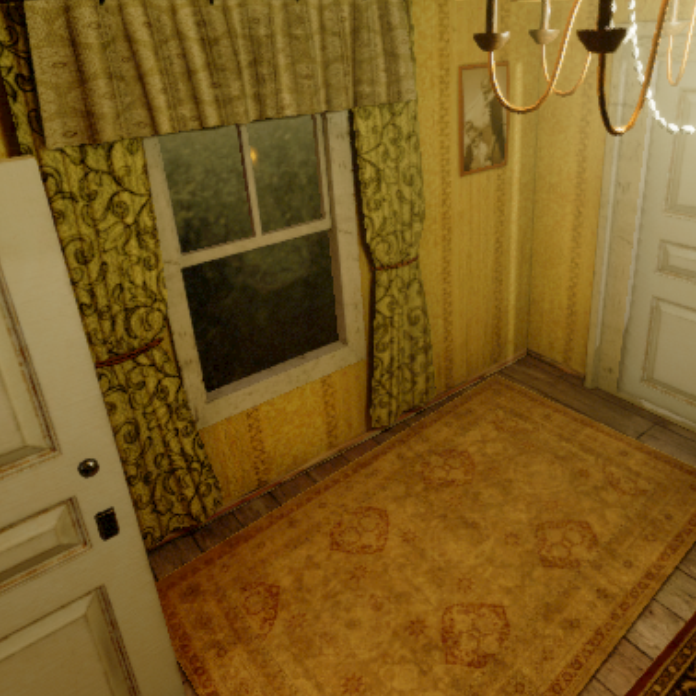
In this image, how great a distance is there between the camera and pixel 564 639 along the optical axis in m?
2.54

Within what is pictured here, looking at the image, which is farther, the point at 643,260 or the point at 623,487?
the point at 643,260

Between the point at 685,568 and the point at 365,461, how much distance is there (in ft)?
5.70

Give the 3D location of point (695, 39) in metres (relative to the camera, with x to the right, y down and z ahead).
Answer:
(1.78, -1.58, 2.72)

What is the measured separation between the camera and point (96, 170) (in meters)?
2.27

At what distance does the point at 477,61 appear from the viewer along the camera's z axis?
3225 millimetres

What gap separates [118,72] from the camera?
2126 millimetres

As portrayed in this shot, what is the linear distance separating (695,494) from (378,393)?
1.81 metres

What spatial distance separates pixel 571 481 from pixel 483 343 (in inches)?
47.3

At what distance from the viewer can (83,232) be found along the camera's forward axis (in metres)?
2.31

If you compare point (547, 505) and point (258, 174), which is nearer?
point (258, 174)

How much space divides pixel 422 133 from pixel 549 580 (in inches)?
93.2

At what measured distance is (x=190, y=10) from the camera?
2.16 m

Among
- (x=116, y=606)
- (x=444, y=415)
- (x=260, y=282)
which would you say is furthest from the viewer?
(x=444, y=415)

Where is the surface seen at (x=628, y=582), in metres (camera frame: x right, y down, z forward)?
(1.29, 1.05, 2.73)

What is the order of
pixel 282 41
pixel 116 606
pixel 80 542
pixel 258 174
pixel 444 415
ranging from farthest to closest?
pixel 444 415 > pixel 258 174 > pixel 282 41 > pixel 116 606 > pixel 80 542

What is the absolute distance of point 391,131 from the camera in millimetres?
2950

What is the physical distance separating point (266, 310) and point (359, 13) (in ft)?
5.04

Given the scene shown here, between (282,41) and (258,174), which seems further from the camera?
(258,174)

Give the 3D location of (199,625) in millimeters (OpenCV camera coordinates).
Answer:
(-635, 1190, 2809)

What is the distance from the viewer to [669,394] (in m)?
3.69

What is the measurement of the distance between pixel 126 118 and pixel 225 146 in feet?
1.87

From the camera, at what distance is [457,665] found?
2.51 meters
